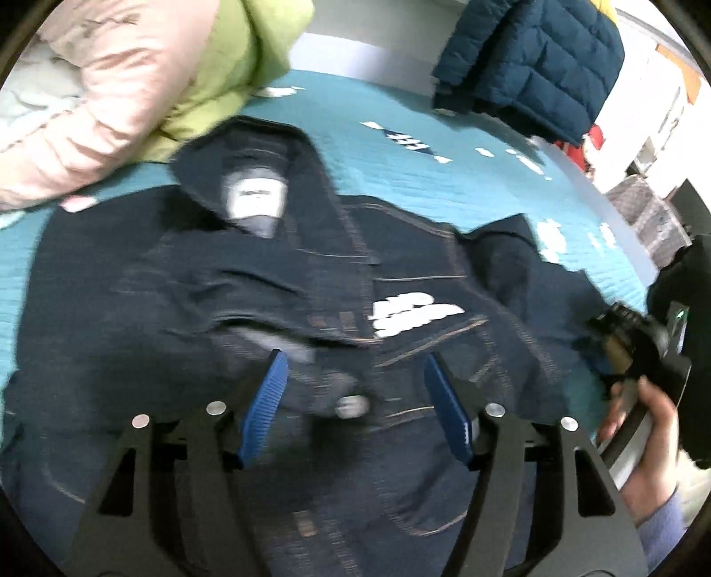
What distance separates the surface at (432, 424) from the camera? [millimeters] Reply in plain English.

The estimated depth of the surface at (432, 424) from the camera is 144 mm.

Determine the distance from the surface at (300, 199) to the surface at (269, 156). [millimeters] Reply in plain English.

From the surface at (300, 199) to the surface at (269, 156) it is 66 mm.

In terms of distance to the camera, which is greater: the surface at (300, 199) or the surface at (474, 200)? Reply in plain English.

Between the surface at (300, 199) and the surface at (474, 200), the object deeper in the scene is the surface at (474, 200).

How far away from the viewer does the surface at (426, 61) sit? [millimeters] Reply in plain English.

The surface at (426, 61) lies at roughly 648 mm from the camera.

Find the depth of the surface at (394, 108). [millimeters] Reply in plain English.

In camera coordinates, the surface at (394, 108) has a depth of 551 mm.

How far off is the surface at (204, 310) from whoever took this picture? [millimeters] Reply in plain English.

The scene depth at the surface at (204, 310) is 150 mm.

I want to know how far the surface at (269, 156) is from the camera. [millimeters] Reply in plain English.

Relative to the camera, the surface at (269, 156) sits at a depth of 238 mm.

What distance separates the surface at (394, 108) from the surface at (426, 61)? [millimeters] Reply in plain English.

Going straight from the surface at (394, 108) to the surface at (426, 61) covers 357 mm.

